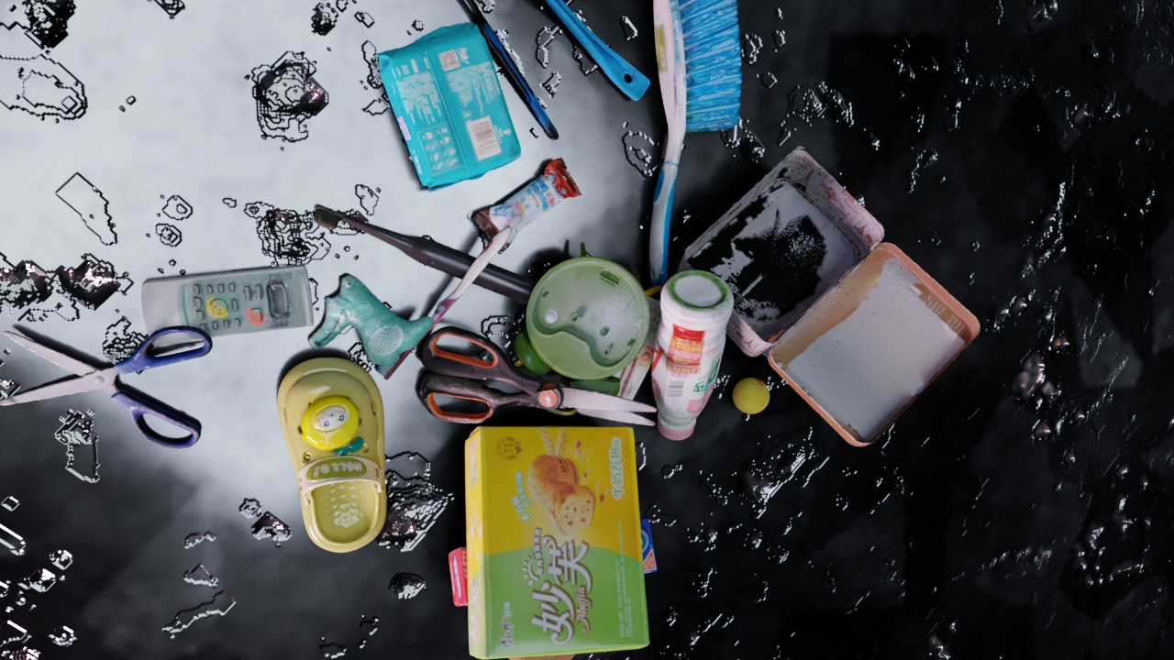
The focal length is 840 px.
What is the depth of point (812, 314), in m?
0.80
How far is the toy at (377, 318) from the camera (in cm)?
76.2
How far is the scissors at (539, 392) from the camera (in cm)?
77.9
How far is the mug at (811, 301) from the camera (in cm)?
92.0
